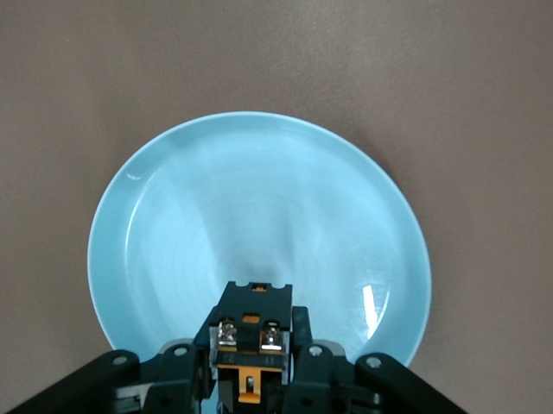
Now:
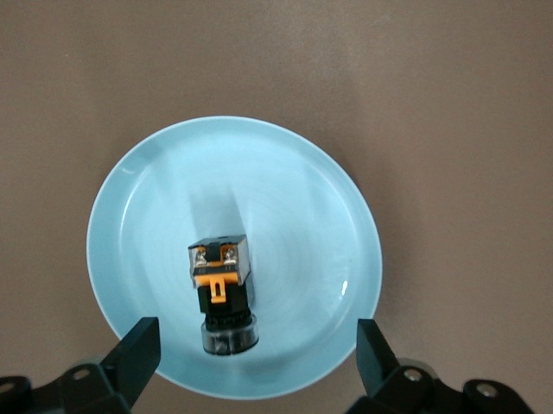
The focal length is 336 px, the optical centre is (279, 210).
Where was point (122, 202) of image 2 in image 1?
[127, 209]
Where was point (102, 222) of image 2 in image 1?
[105, 232]
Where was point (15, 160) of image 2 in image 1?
[8, 160]
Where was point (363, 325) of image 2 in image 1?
on the gripper
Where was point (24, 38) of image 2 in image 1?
[17, 20]
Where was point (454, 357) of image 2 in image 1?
[508, 394]
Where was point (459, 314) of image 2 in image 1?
[515, 345]
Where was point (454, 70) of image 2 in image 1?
[525, 57]
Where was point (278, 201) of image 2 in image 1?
[307, 211]
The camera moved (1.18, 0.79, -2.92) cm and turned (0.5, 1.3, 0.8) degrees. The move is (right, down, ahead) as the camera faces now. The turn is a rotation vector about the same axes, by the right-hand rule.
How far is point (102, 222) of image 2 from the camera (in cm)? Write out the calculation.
Same point in image 1: (105, 232)
Lens distortion: small
Corrected for the turn = (105, 232) rotated by (-0.5, -1.3, -0.8) degrees = (95, 238)
Shift in y = 238 - 222 = 16 px
Pixels from centre = 238 - 210 = 28 px
Depth = (focal length * move down - pixels from centre * move ahead) / shift = (336 * 0.79 - 28 * (-2.92)) / 16 = (265.44 - (-81.76)) / 16 = 347.2 / 16 = 21.7 cm
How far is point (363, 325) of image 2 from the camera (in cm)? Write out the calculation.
Same point in image 1: it moves with the camera, so can't triangulate
Depth ≈ 14.1 cm
